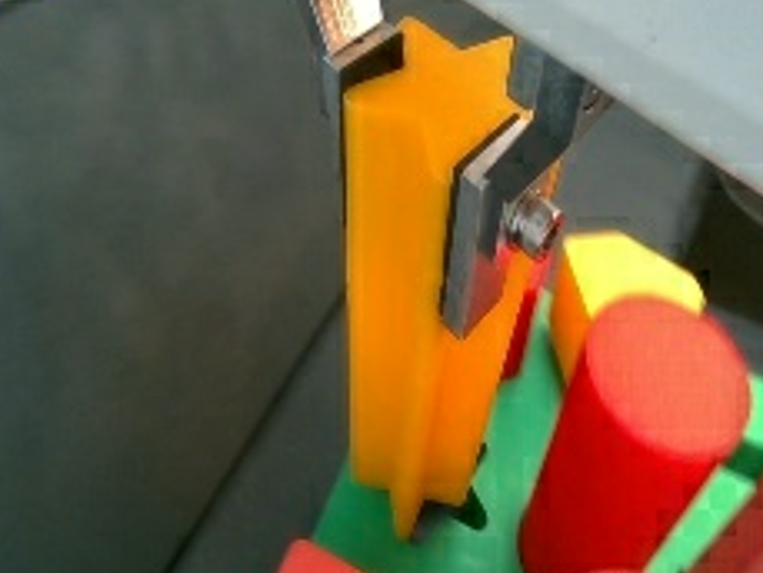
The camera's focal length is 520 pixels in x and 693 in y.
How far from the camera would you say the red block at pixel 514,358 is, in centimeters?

27.3 cm

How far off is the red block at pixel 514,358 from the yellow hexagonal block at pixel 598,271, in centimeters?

5.2 cm

